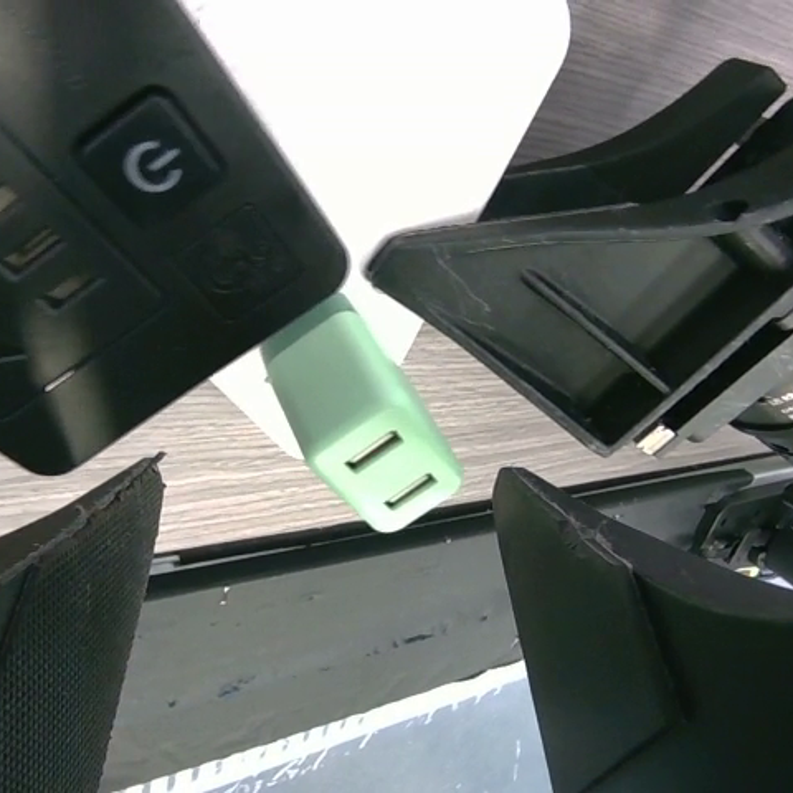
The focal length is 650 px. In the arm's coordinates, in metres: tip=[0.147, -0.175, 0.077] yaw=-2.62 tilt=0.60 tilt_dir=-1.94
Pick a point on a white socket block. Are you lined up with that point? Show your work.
White socket block: pixel (398, 106)
Spot straight below the gripper: (332, 479)
Error right in the image: about 0.026 m
Error up in the image: about 0.076 m
Image right, in the arm's axes = (cos(yaw), sin(yaw)) = (cos(-2.62), sin(-2.62)) = (-0.867, -0.498)
Image up, in the arm's axes = (-sin(yaw), cos(yaw)) = (0.498, -0.867)
Move = error right * image right + error up * image up = 0.026 * (-0.867, -0.498) + 0.076 * (0.498, -0.867) = (0.015, -0.079) m
Target = tip + move = (0.147, -0.175) + (0.015, -0.079) = (0.162, -0.254) m
Distance to move = sqrt(0.015^2 + (-0.079)^2) = 0.080 m
Lined up (within 0.02 m)? 0.080 >= 0.02, so no
